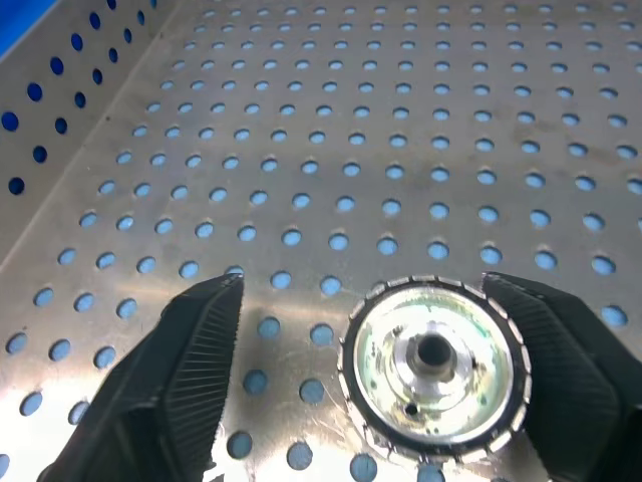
How far is pixel x=439, y=449 from me, looking through this camera? I need it in millimeters. Answer in JSON.
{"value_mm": 79}

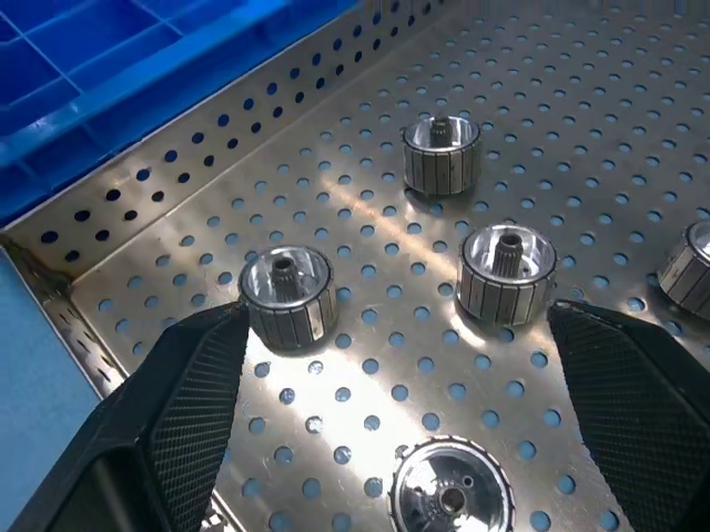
How far is pixel x=156, y=327 from me, looking through this camera? I need it in millimeters. Answer in JSON.
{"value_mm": 196}

